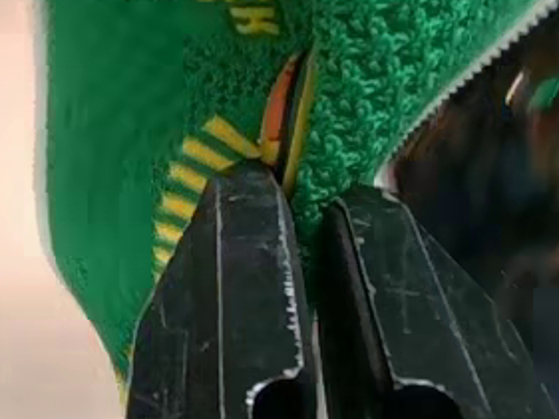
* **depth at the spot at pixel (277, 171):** 97 millimeters.
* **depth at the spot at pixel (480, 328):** 71 millimeters.
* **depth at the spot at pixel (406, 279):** 75 millimeters.
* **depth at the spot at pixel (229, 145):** 109 millimeters.
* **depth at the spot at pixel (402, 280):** 75 millimeters.
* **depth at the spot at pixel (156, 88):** 117 millimeters.
